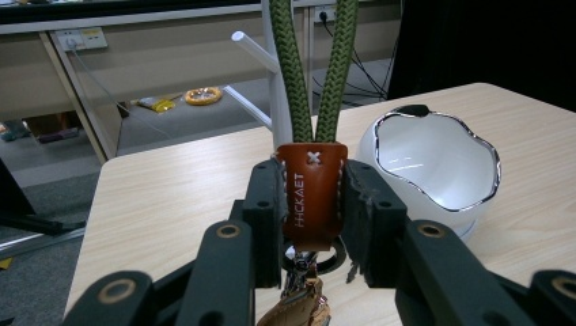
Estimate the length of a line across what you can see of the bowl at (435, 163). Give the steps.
Actual size ~ 12.6 cm
Opposite edges: (369, 127), (490, 203)
Apparent size = sqrt((490 - 369)**2 + (203 - 127)**2) = 143 px
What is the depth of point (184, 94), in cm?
214.2
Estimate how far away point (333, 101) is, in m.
0.098
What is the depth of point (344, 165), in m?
0.099
